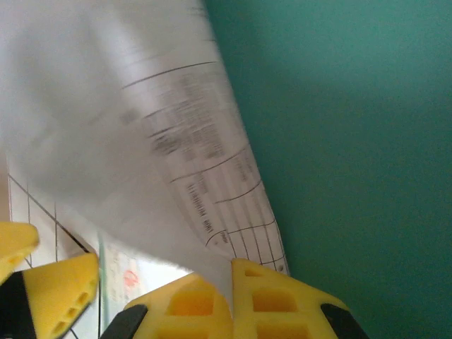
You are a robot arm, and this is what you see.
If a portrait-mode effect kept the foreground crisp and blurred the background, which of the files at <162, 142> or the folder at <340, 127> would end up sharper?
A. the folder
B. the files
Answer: A
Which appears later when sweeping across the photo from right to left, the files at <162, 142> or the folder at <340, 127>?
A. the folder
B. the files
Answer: B
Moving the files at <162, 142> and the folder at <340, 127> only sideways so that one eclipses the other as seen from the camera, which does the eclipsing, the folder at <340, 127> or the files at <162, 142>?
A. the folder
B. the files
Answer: A
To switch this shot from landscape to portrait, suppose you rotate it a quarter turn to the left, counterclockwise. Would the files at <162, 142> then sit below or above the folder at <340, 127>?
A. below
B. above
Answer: A
